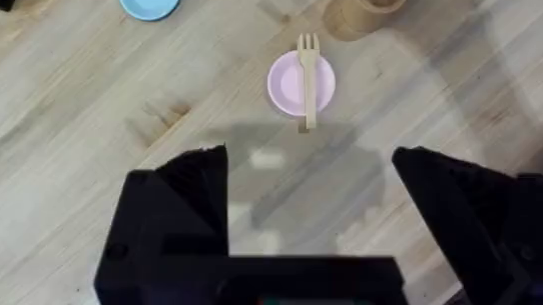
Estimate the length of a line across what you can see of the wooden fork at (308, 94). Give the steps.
True size ≈ 11.7 cm
Edge pixels: (308, 33), (308, 130)
Size in pixels = 130 - 33 = 97 px
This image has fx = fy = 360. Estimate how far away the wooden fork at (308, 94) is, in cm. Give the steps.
Depth = focal length · true size / size in pixels = 360 · 11.7 / 97 = 43.4 cm
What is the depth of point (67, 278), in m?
0.444
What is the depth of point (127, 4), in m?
0.457
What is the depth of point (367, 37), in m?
0.441
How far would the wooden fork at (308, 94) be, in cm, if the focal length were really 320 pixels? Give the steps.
Depth = focal length · true size / size in pixels = 320 · 11.7 / 97 = 38.6 cm
